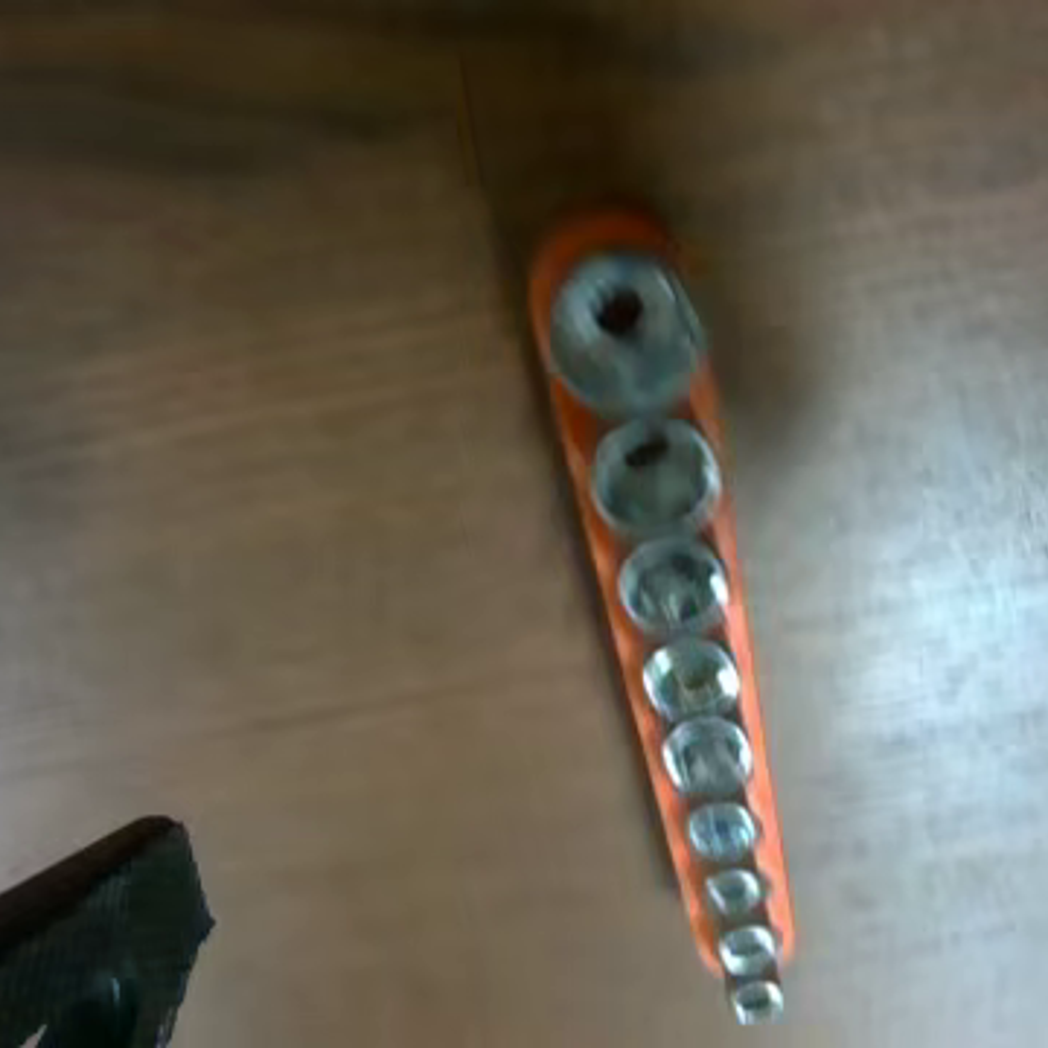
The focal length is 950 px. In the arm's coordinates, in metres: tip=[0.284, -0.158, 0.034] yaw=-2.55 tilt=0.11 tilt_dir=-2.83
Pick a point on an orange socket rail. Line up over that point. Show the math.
Orange socket rail: at (621, 339)
Where the gripper would land: (609, 688)
Offset right in the image ≈ 0.001 m
Offset up in the image ≈ 0.048 m
Image right, in the arm's axes = (cos(yaw), sin(yaw)) = (cos(-2.55), sin(-2.55)) = (-0.830, -0.558)
Image up, in the arm's axes = (-sin(yaw), cos(yaw)) = (0.558, -0.830)
Move = offset right × image right + offset up × image up = 0.001 × (-0.830, -0.558) + 0.048 × (0.558, -0.830) = (0.026, -0.040) m
New position = tip + move = (0.284, -0.158) + (0.026, -0.040) = (0.310, -0.198) m
Length of the move = √(0.026² + (-0.040)²) = 0.048 m
Lined up to begin with (within 0.02 m)? 0.048 ≥ 0.02, so no
